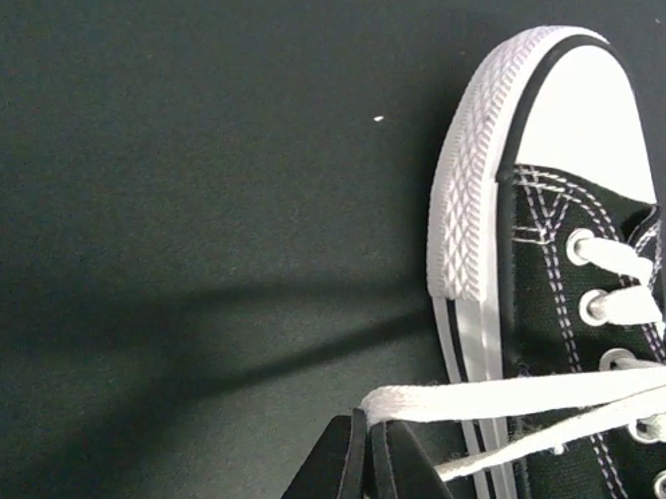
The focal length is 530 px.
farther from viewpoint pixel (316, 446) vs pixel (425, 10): Pixel (425, 10)
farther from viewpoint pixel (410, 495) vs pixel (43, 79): Pixel (43, 79)
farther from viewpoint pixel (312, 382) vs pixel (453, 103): Pixel (453, 103)
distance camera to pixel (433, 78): 16.8 cm
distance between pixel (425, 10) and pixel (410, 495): 15.4 cm
